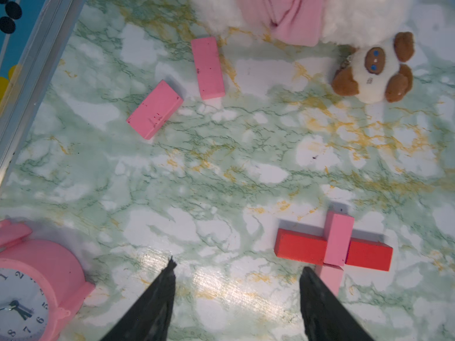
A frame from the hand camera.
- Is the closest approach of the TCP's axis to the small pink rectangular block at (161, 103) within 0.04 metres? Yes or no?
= no
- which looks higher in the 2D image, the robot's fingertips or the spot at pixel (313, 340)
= the robot's fingertips
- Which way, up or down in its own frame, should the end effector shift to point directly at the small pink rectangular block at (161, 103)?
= up
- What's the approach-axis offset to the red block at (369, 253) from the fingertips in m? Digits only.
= 0.121
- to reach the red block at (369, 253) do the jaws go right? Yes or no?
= yes
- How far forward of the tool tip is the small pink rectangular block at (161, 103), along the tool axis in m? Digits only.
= 0.164
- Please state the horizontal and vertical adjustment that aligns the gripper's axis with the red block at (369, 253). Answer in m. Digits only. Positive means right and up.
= (0.178, -0.127)
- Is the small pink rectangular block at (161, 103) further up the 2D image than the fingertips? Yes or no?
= yes
